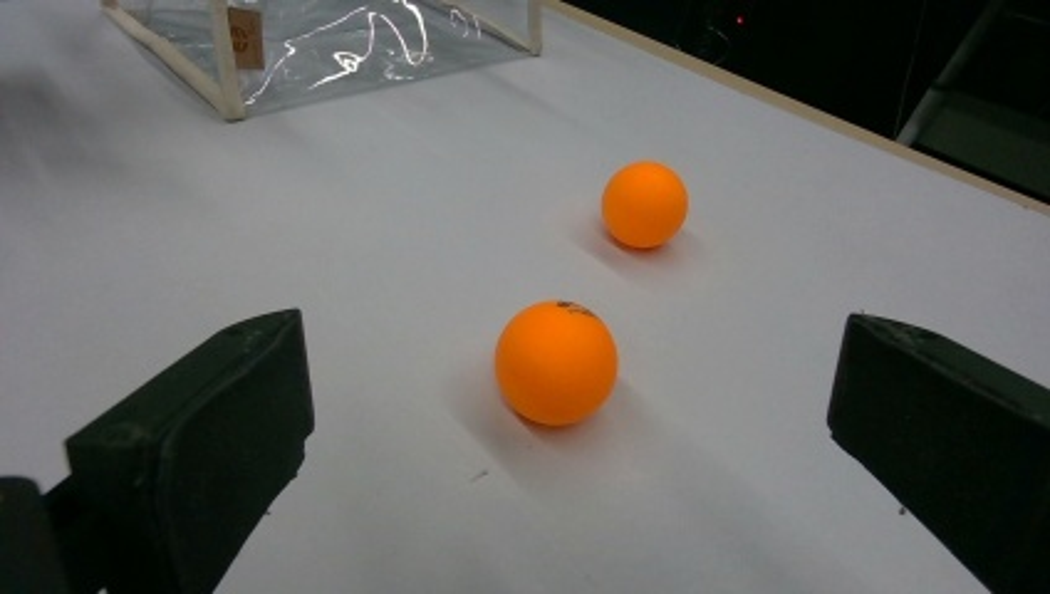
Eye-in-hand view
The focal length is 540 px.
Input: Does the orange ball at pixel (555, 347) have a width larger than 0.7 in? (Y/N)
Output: Y
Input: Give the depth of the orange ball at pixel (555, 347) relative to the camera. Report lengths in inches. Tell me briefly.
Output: 6.3 in.
